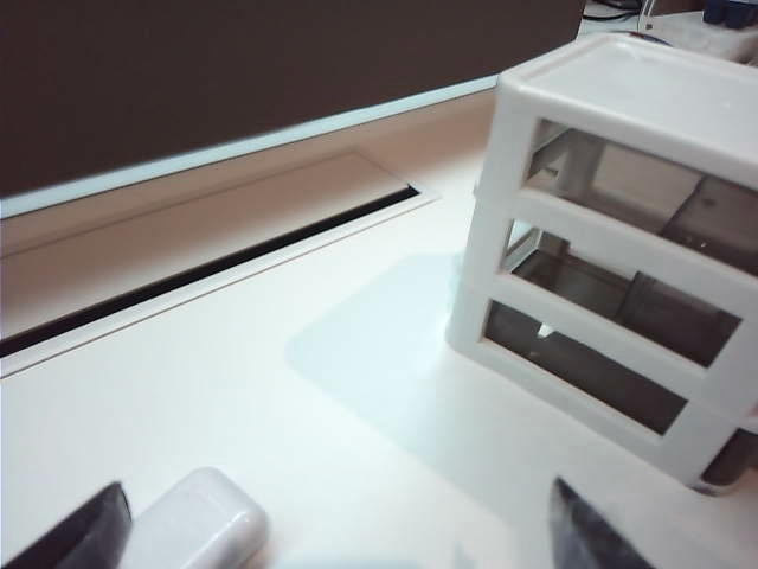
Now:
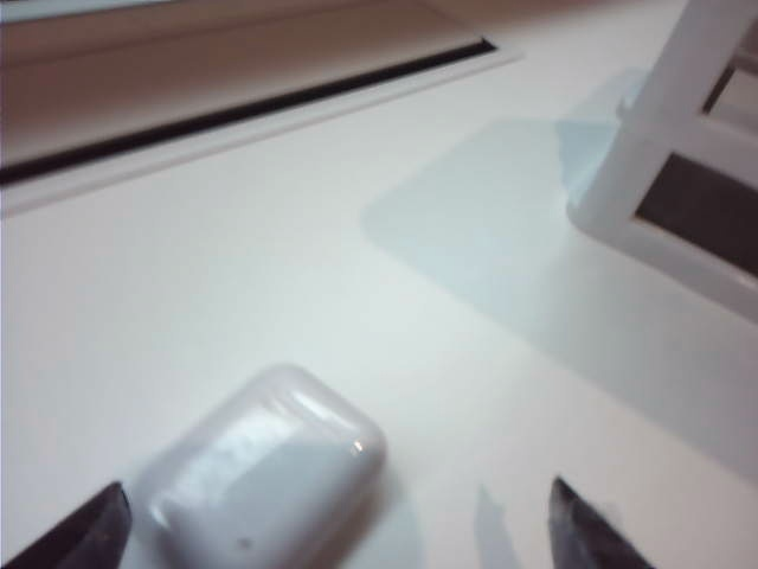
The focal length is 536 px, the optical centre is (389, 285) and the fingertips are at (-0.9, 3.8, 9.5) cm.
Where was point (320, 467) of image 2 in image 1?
[217, 535]
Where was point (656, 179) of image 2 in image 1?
[489, 314]
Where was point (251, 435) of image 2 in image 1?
[174, 517]
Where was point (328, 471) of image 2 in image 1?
[223, 538]
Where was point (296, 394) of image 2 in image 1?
[208, 488]
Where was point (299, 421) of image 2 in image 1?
[207, 506]
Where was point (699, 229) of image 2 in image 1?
[522, 348]
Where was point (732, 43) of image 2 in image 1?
[502, 232]
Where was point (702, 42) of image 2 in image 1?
[486, 230]
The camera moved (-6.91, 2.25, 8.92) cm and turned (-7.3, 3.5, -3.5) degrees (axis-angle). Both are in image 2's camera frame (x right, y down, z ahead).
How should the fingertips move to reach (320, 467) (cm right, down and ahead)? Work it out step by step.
In image 1: (217, 535)
Lens distortion: small
With the camera's turn undone = (217, 535) rotated by (7.3, -3.5, 3.5) degrees = (177, 449)
Disparity in x = 177 − 320 = -143 px
Pixels from centre = 177 − 389 = -212 px
Depth = (focal length × move right − pixels from centre × move ahead) / disparity = (536 × (-6.91) − (-212) × 8.92) / (-143) = (-3703.76 − (-1891.04)) / (-143) = -1812.72 / (-143) = 12.7 cm
Right of the camera = (x − centre x) × depth / focal length = (320 − 389) × 12.7 / 536 = -1.6 cm
Down from the camera = (y − centre y) × depth / focal length = (467 − 285) × 12.7 / 536 = 4.3 cm
Offset = (right, down, depth) − fingertips = (-1.6, 4.3, 12.7) − (-0.9, 3.8, 9.5) = (-0.7, 0.5, 3.2) cm
Between the fingers? no
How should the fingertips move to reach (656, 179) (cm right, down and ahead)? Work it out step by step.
In image 1: (489, 314)
Lens distortion: small
With the camera's turn undone = (489, 314) rotated by (7.3, -3.5, 3.5) degrees = (456, 251)
Disparity in x = 456 − 656 = -200 px
Pixels from centre = 456 − 389 = 67 px
Depth = (focal length × move right − pixels from centre × move ahead) / disparity = (536 × (-6.91) − 67 × 8.92) / (-200) = (-3703.76 − 597.64) / (-200) = -4301.4 / (-200) = 21.5 cm
Right of the camera = (x − centre x) × depth / focal length = (656 − 389) × 21.5 / 536 = 10.7 cm
Down from the camera = (y − centre y) × depth / focal length = (179 − 285) × 21.5 / 536 = -4.3 cm
Offset = (right, down, depth) − fingertips = (10.7, -4.3, 21.5) − (-0.9, 3.8, 9.5) = (11.6, -8.1, 12.0) cm
Between the fingers? no
